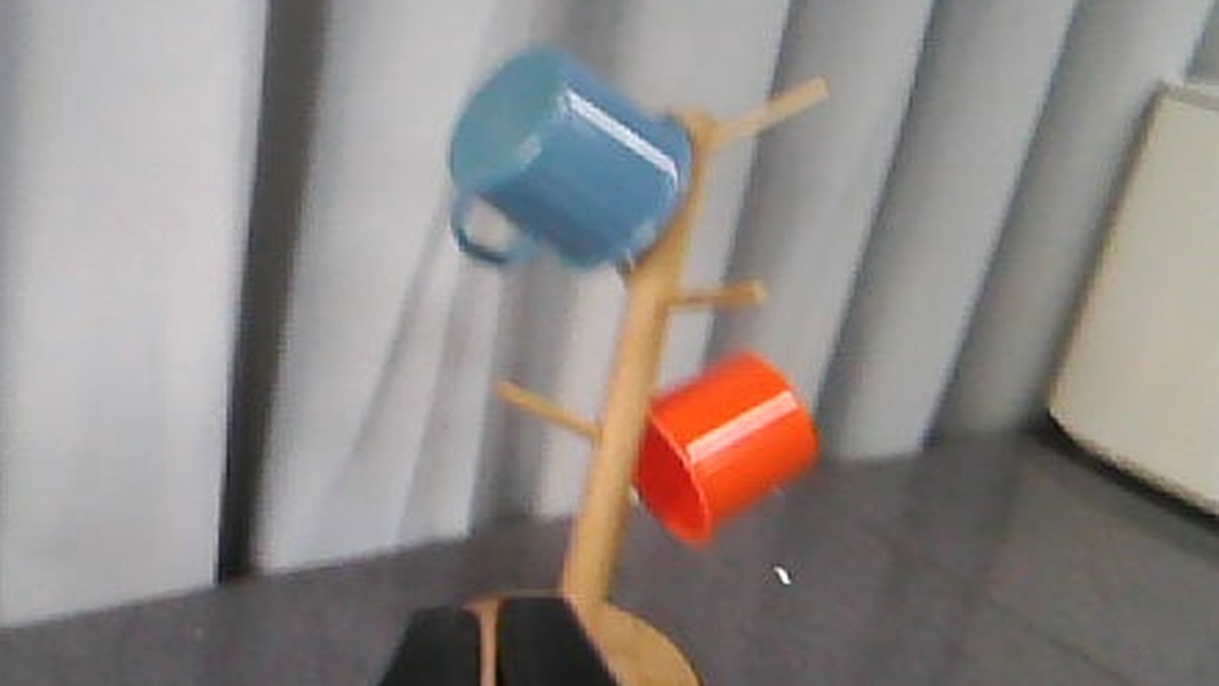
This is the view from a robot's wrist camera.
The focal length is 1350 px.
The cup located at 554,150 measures 9.1 centimeters across.
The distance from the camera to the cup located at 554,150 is 48.3 centimeters.
